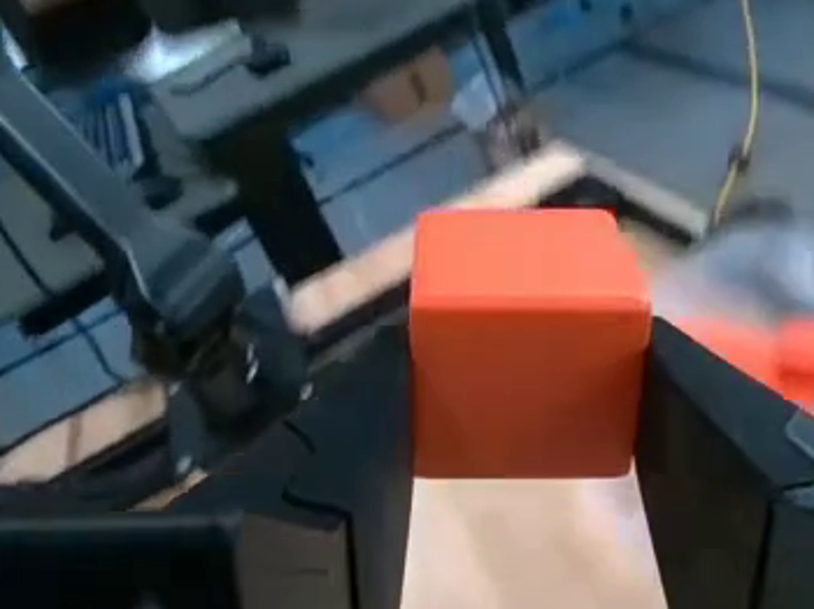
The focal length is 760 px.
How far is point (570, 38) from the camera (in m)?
3.792
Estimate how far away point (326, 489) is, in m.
0.063
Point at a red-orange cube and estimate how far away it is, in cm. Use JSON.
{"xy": [529, 345], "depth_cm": 9.4}
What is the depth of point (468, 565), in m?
0.447
